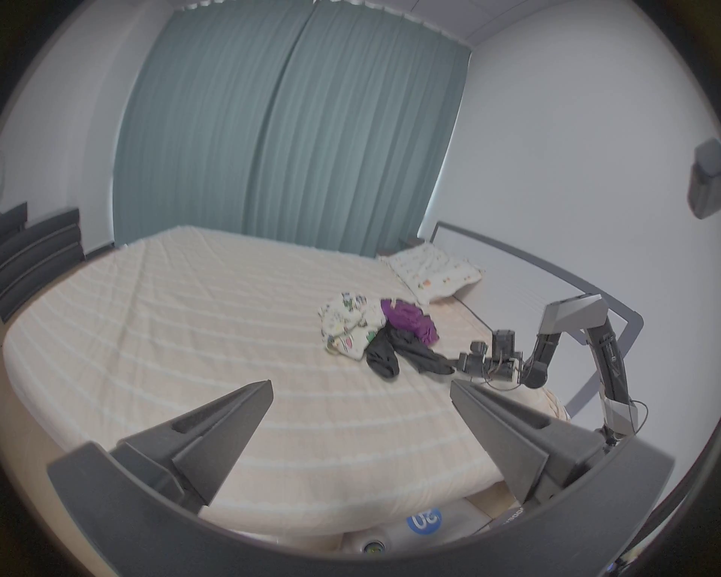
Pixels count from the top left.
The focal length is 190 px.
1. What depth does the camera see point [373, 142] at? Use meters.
1.427 m
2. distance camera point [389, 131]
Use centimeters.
139.5 cm
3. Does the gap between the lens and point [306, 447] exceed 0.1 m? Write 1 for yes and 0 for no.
1
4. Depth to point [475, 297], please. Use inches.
40.7 in
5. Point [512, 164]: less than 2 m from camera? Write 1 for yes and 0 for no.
1
